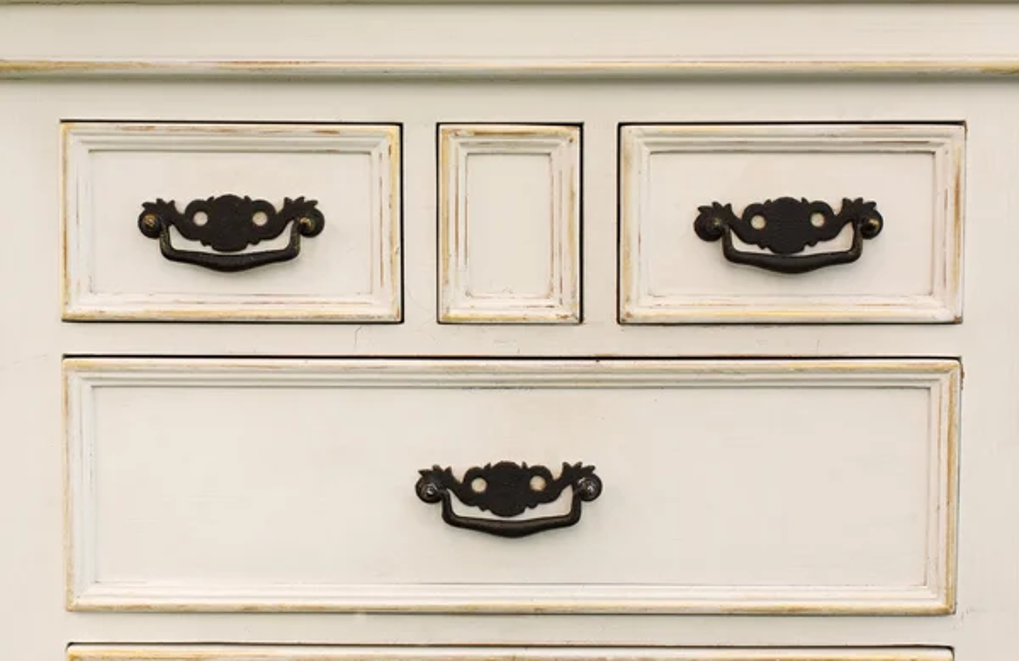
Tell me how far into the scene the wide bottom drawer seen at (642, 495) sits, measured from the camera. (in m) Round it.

1.03 metres

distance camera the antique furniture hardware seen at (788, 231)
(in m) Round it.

1.01 metres

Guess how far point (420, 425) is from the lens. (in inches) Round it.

40 inches

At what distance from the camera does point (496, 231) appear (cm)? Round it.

101 centimetres

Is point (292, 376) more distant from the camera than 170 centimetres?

nope

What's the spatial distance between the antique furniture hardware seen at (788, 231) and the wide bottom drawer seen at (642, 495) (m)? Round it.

0.20 metres

